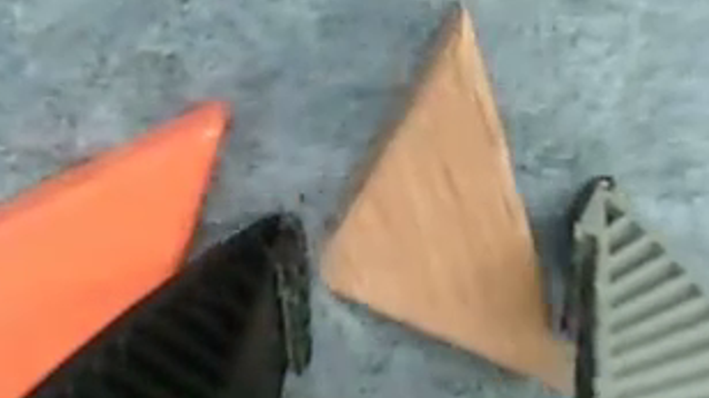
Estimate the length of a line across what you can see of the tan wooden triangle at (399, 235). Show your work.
Real span ≈ 2.4 cm
Endpoints: (321, 259), (521, 198)
Span in pixels = √((521 - 321)² + (259 - 198)²) = 209 px
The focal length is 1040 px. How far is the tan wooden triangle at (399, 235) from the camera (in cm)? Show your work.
Depth = focal length · real span / span in pixels = 1040 · 2.4 / 209 = 11.9 cm
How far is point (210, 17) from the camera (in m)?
0.114
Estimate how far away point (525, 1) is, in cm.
11.4
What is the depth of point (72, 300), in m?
0.116
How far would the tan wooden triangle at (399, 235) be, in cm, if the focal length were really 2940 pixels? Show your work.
Depth = focal length · real span / span in pixels = 2940 · 2.4 / 209 = 33.8 cm
